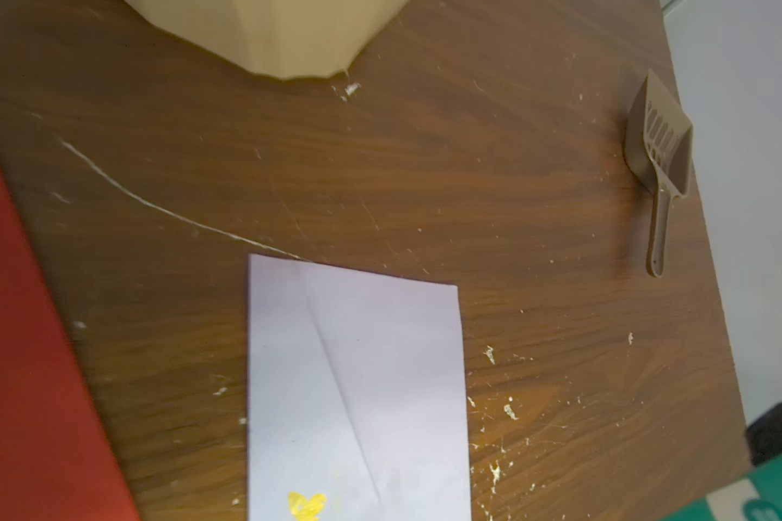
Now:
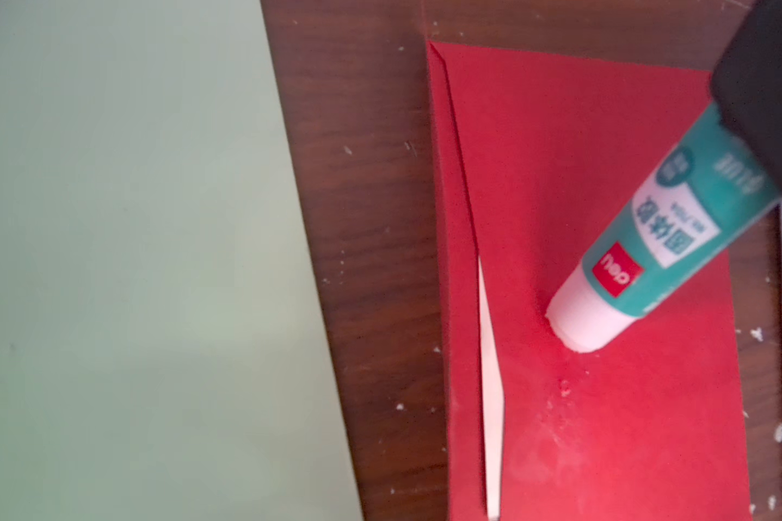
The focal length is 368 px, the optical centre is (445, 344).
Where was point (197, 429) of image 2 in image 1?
out of view
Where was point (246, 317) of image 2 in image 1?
out of view
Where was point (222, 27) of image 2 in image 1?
out of view
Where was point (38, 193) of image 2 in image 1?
out of view
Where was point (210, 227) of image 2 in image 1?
out of view
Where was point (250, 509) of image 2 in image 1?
out of view
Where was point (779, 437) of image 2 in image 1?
out of view
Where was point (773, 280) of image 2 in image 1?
[245, 503]
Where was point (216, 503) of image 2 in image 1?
out of view
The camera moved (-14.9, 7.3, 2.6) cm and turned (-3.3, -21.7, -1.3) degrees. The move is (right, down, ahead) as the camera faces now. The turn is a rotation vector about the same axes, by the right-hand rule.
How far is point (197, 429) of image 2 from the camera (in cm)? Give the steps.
Match in image 1: out of view, so can't triangulate
Depth ≈ 9.9 cm
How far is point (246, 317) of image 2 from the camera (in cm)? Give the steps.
Match in image 1: out of view, so can't triangulate
Depth ≈ 10.3 cm
